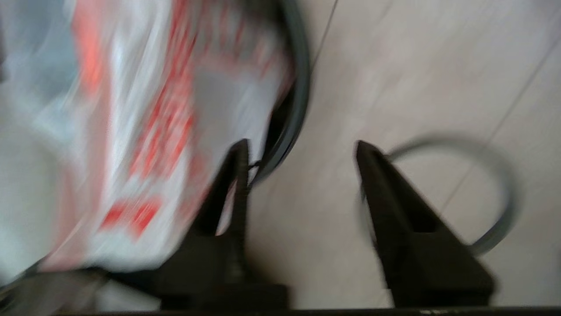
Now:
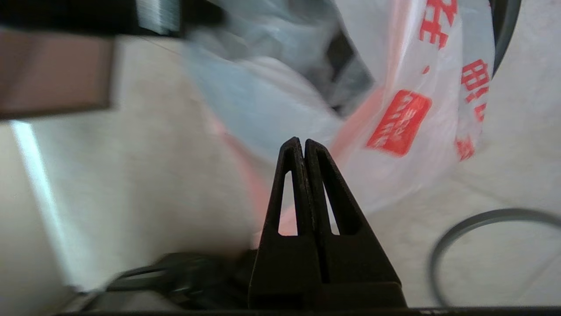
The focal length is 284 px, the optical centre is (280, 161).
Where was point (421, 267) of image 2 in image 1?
[354, 205]
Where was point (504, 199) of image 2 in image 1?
[420, 129]
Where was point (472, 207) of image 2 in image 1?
[393, 141]
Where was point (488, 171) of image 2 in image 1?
[404, 103]
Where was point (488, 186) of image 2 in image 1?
[405, 118]
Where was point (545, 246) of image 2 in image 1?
[458, 169]
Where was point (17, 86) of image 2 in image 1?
out of view
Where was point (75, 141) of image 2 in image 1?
out of view
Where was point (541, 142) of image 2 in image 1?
[448, 68]
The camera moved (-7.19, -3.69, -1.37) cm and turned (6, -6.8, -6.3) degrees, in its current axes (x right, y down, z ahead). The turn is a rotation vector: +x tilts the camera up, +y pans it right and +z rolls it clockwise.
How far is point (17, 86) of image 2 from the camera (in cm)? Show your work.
Same point in image 1: out of view, so can't triangulate
Estimated depth ≈ 50.6 cm
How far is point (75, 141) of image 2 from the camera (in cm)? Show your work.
Same point in image 1: out of view, so can't triangulate
Estimated depth ≈ 77.1 cm
